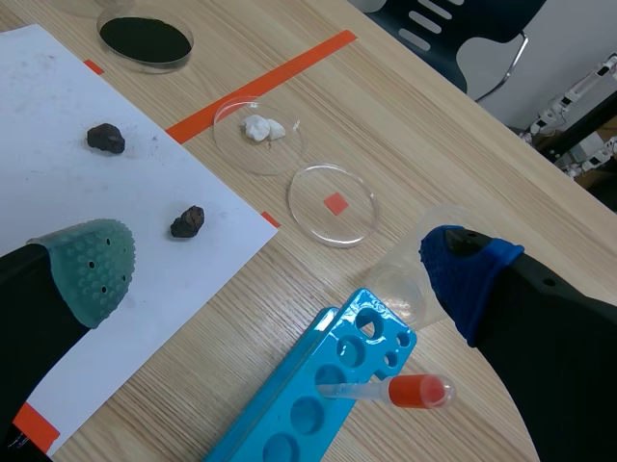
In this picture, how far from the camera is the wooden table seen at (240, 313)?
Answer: 28.2 centimetres
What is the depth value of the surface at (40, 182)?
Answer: 27.4 centimetres
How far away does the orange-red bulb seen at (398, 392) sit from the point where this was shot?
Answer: 14.7 centimetres
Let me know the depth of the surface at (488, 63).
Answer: 130.3 centimetres
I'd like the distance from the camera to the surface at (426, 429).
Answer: 28.9 centimetres
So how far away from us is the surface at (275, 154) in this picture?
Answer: 36.7 centimetres
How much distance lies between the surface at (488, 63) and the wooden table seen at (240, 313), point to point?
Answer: 137.7 centimetres
